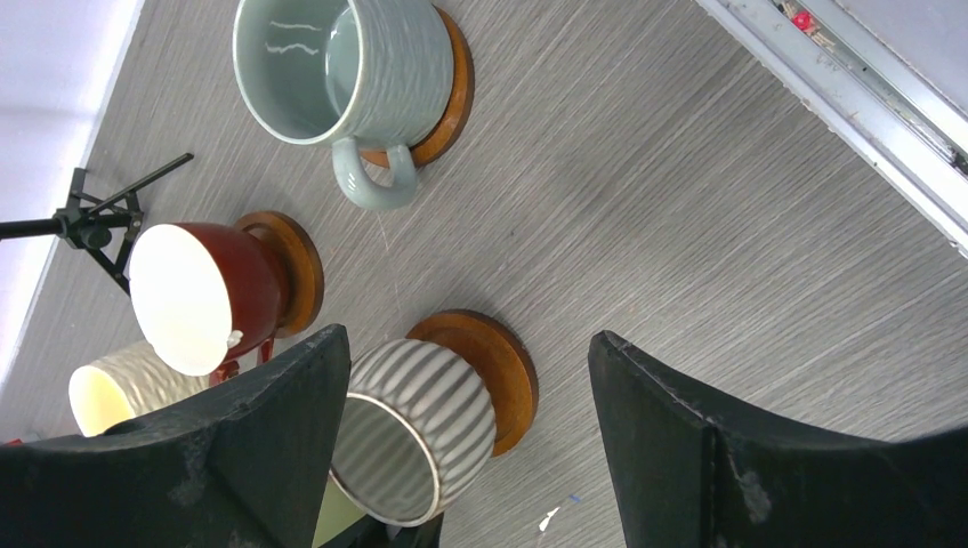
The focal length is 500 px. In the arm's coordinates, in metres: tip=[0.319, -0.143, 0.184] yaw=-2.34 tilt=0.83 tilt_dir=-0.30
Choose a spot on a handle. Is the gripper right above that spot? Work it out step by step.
Handle: at (374, 196)
Spot straight below the gripper: (599, 270)
Error right in the image ≈ -0.107 m
Error up in the image ≈ 0.044 m
Image right, in the arm's axes = (cos(yaw), sin(yaw)) = (cos(-2.34), sin(-2.34)) = (-0.696, -0.718)
Image up, in the arm's axes = (-sin(yaw), cos(yaw)) = (0.718, -0.696)
Move = error right * image right + error up * image up = -0.107 * (-0.696, -0.718) + 0.044 * (0.718, -0.696) = (0.106, 0.046) m
Target = tip + move = (0.319, -0.143) + (0.106, 0.046) = (0.425, -0.097) m
Length of the move = sqrt(0.106^2 + 0.046^2) = 0.116 m
Lined up (within 0.02 m)? 0.116 >= 0.02, so no
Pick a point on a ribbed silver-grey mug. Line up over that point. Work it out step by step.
Ribbed silver-grey mug: at (432, 413)
Spot straight below the gripper: (599, 270)
Error right in the image ≈ -0.065 m
Error up in the image ≈ -0.070 m
Image right, in the arm's axes = (cos(yaw), sin(yaw)) = (cos(-2.34), sin(-2.34)) = (-0.696, -0.718)
Image up, in the arm's axes = (-sin(yaw), cos(yaw)) = (0.718, -0.696)
Move = error right * image right + error up * image up = -0.065 * (-0.696, -0.718) + (-0.070) * (0.718, -0.696) = (-0.005, 0.095) m
Target = tip + move = (0.319, -0.143) + (-0.005, 0.095) = (0.314, -0.048) m
Length of the move = sqrt((-0.005)^2 + 0.095^2) = 0.095 m
Lined up already (within 0.02 m)? 0.095 >= 0.02, so no
